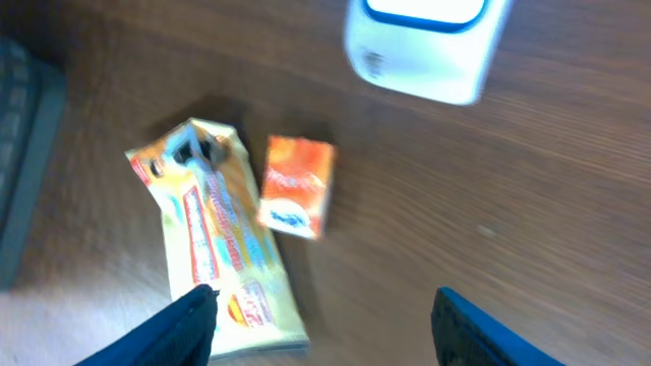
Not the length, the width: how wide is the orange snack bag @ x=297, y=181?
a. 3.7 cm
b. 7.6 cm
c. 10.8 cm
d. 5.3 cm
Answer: d
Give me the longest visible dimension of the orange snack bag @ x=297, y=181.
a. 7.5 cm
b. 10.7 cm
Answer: a
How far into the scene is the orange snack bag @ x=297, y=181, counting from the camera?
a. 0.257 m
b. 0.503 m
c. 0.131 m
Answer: a
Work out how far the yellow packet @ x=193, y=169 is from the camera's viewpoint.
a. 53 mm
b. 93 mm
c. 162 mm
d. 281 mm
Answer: d
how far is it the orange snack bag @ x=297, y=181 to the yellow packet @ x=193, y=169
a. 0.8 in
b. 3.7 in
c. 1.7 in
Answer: b
